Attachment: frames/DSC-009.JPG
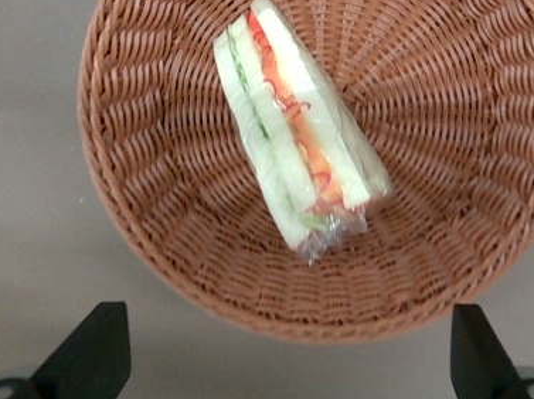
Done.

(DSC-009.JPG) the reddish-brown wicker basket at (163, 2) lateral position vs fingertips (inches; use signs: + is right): -4
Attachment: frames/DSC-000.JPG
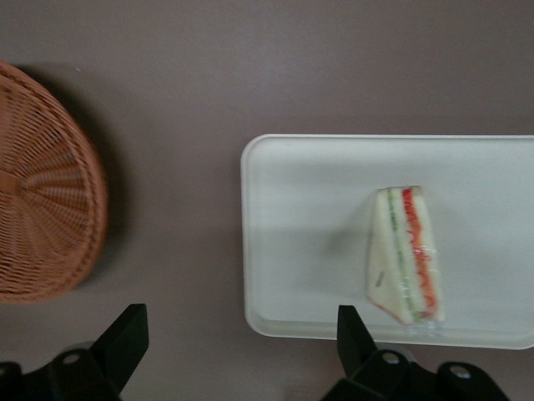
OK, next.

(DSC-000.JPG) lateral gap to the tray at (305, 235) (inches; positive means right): 2
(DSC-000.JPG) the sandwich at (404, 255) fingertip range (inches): 9
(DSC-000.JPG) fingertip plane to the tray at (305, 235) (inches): 9
